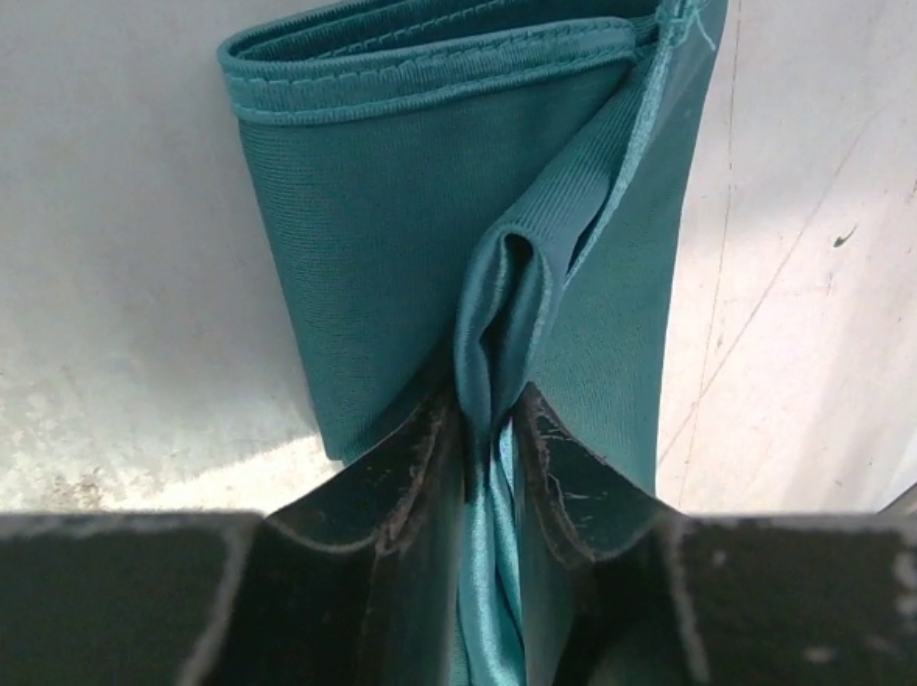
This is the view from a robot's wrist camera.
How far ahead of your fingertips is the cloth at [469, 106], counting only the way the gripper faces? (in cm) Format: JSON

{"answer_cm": 2.2}

